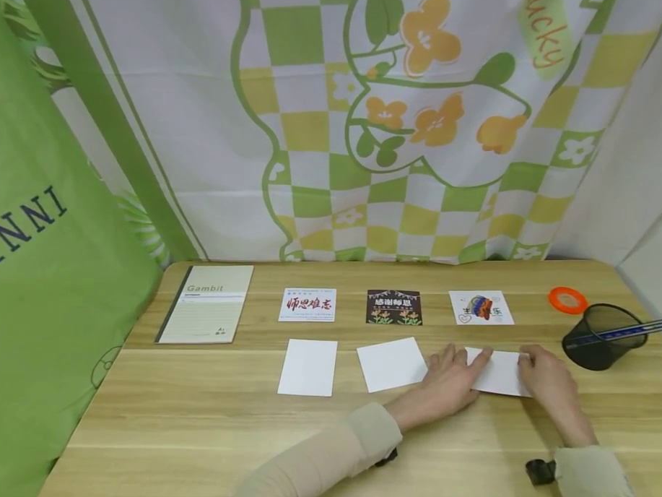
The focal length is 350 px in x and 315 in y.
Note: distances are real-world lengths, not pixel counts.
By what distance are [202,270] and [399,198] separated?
46.8 centimetres

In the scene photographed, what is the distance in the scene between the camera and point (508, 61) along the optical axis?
0.450m

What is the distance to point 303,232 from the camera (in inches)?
27.99

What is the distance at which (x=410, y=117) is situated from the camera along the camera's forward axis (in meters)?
0.493

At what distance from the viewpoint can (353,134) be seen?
0.537m

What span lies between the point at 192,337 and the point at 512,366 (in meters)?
0.571

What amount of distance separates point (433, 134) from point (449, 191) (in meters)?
0.119

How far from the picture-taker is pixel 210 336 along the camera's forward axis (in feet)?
2.202

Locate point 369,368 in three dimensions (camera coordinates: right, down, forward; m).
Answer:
(0.067, 0.230, 0.600)

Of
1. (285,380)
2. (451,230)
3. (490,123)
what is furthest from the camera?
(451,230)

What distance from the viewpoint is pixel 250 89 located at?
1.663ft

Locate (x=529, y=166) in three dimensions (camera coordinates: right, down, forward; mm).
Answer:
(346, -158, 587)

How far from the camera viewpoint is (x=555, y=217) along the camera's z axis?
673mm

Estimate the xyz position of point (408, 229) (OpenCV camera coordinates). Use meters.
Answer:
(0.156, -0.042, 0.697)

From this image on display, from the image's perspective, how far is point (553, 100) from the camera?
502 millimetres

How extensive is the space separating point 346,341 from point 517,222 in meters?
0.441

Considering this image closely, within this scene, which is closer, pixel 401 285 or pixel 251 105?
pixel 251 105

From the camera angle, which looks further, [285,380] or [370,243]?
[370,243]

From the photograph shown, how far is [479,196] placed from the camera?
23.54 inches

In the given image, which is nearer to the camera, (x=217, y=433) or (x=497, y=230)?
(x=217, y=433)

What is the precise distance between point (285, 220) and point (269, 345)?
0.858 feet

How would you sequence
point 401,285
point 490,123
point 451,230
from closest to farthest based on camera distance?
point 490,123 < point 451,230 < point 401,285

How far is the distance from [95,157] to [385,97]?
496mm
